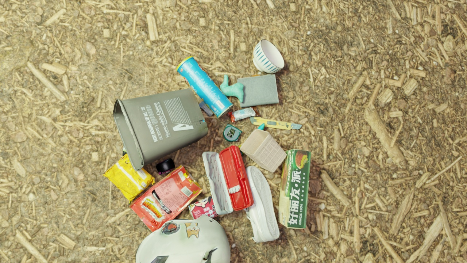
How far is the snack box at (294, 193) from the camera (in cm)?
107.0
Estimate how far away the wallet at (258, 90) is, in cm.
112.8
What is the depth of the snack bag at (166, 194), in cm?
104.5
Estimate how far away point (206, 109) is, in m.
1.096
